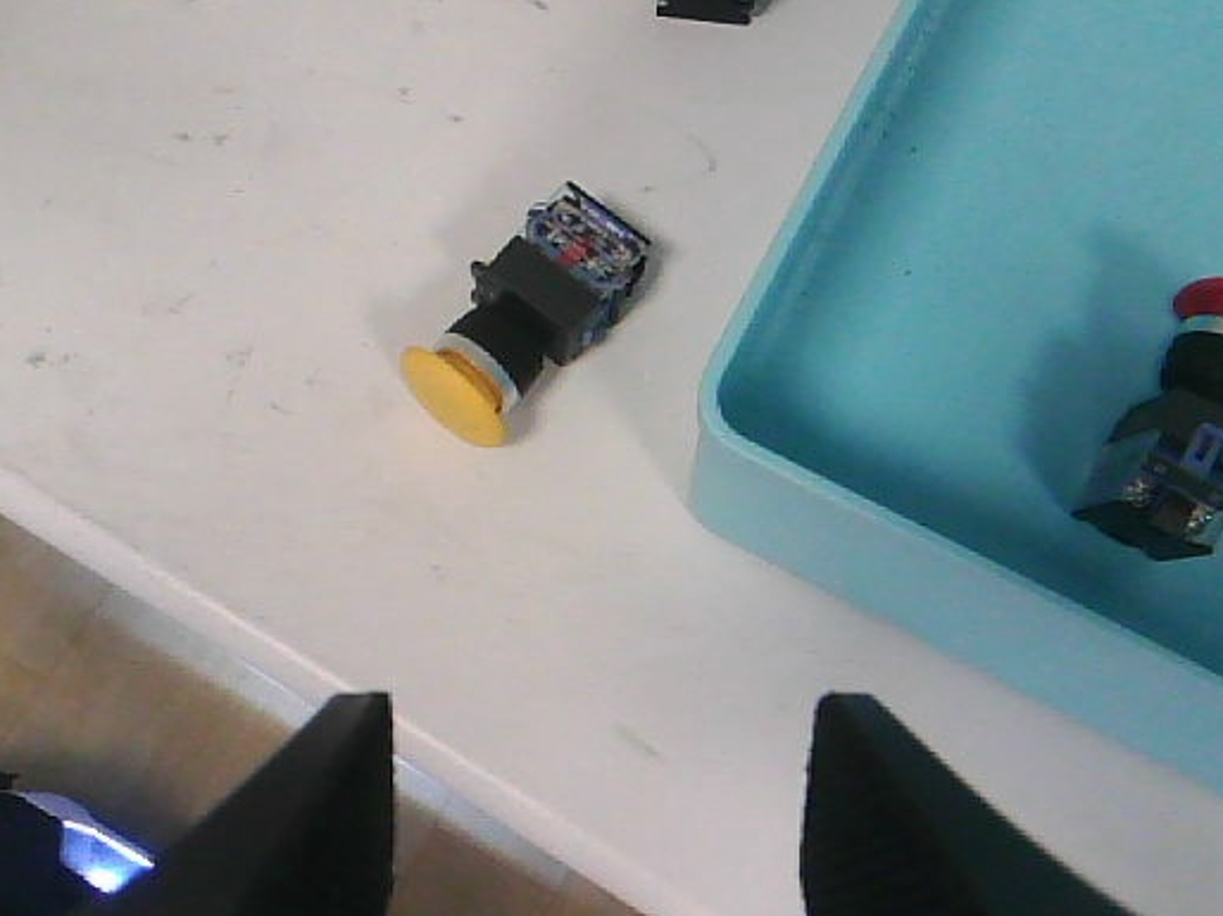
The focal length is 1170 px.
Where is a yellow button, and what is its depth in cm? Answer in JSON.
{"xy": [446, 381], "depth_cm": 33.1}
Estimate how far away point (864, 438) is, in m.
0.362
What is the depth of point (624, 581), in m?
0.352
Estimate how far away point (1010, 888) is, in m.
0.079
